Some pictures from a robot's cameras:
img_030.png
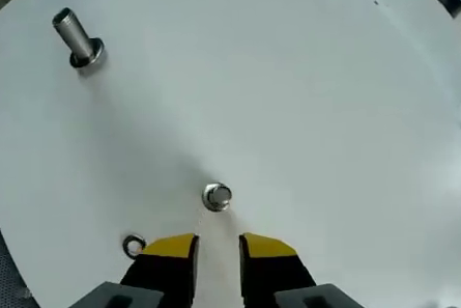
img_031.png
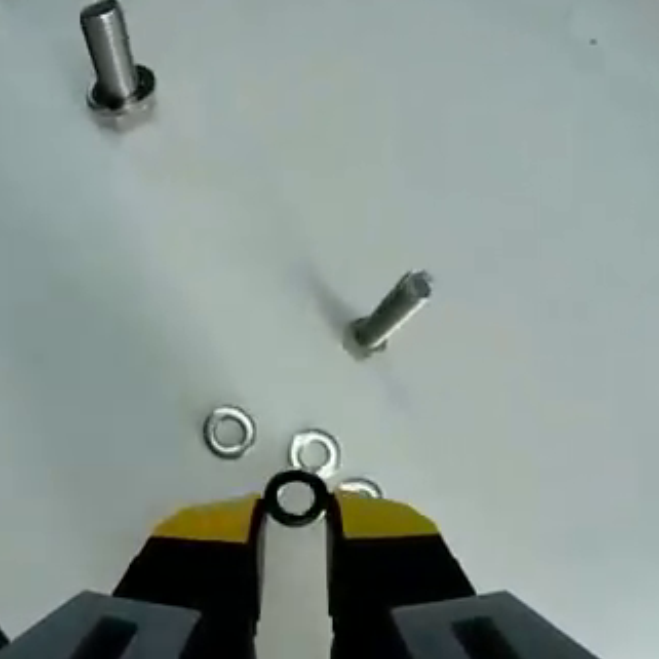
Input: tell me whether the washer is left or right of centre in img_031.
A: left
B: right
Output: A
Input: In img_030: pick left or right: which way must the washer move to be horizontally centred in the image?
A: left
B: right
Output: B
